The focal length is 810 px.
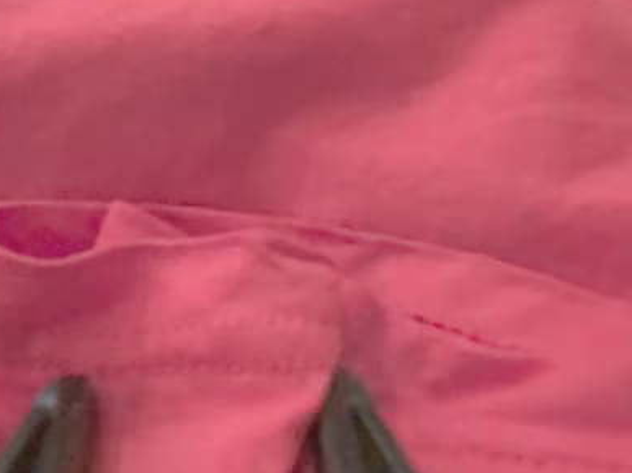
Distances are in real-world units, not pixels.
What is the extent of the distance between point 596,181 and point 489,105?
0.02m

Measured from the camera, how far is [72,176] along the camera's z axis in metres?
0.12

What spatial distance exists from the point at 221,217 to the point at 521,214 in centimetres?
4.2

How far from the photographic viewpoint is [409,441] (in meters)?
0.10

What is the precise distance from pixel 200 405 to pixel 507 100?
0.07 metres

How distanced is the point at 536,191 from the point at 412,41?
0.097 ft

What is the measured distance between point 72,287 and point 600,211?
2.88 inches

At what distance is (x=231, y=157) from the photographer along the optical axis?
0.12m

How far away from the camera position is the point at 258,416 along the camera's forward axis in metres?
0.10

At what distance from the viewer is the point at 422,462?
0.10 m

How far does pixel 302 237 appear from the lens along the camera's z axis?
0.386 feet

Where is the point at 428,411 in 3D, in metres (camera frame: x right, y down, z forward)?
(0.014, 0.023, 0.105)

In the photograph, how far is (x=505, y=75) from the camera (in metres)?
0.13

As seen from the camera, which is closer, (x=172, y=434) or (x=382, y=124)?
(x=172, y=434)

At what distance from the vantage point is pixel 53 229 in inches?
4.41

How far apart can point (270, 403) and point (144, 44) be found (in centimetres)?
5.4

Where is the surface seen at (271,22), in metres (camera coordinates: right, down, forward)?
(-0.007, -0.031, 0.122)

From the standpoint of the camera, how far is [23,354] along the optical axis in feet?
0.34

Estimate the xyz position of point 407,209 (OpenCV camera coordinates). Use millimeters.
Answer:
(13, -4, 120)
